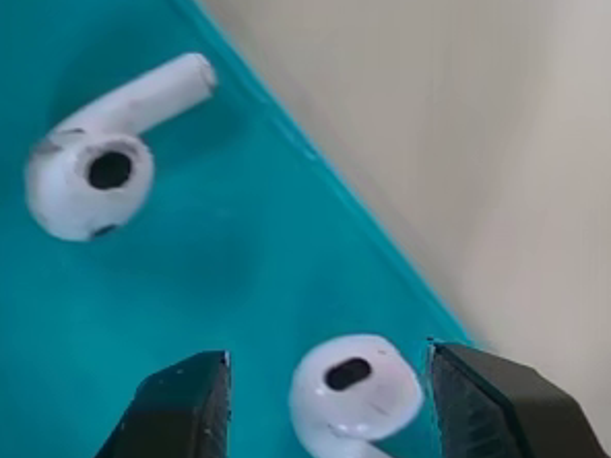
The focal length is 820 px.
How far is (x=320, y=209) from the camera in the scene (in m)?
0.184

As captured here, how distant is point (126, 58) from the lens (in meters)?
0.183

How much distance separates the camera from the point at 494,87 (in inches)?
7.90

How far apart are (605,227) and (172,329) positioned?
10.8 cm

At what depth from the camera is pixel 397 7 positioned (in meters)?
0.200

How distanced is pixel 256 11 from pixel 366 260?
0.206 feet

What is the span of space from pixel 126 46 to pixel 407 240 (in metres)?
0.077

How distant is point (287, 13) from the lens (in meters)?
0.193

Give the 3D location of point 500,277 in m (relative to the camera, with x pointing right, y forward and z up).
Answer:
(0.046, 0.192, -0.012)

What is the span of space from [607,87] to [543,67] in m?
0.017

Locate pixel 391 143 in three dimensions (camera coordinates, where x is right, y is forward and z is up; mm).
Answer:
(20, 192, 20)

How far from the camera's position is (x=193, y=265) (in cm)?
17.5

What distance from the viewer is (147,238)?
0.570 feet

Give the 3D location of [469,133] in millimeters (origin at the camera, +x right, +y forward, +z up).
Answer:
(39, 197, 22)

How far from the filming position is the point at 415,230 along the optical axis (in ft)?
0.620

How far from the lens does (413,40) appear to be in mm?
199

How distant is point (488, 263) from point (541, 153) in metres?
0.031

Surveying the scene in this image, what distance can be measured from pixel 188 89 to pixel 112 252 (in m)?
0.038
